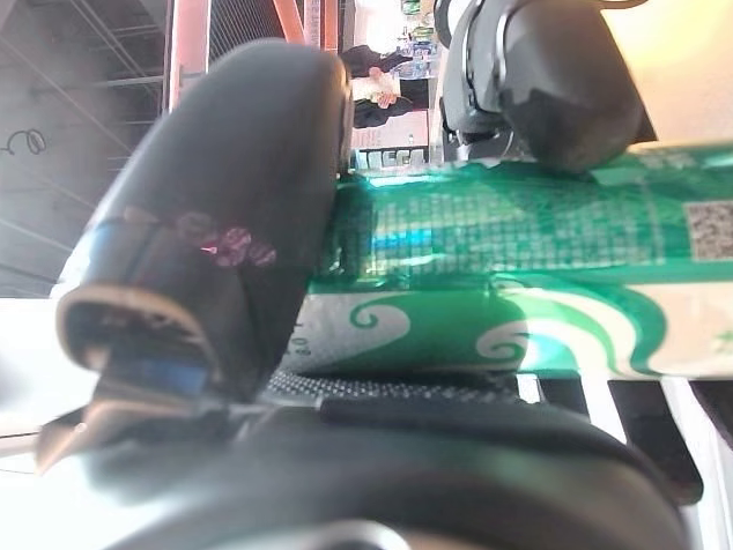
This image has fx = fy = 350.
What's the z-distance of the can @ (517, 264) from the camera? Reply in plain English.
7.7 cm from the camera.
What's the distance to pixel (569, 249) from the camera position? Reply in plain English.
It's about 7.7 cm away.
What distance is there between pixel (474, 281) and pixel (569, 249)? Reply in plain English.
Close to 2.1 cm.
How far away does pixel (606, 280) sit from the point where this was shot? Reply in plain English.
I'd estimate 7.8 cm.
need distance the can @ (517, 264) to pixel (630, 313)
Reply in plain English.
Just about 2.7 cm.
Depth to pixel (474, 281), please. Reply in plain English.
I'd estimate 7.5 cm.
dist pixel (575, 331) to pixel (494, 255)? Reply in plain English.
approx 2.5 cm
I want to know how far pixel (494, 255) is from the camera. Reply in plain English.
Roughly 7.7 cm.
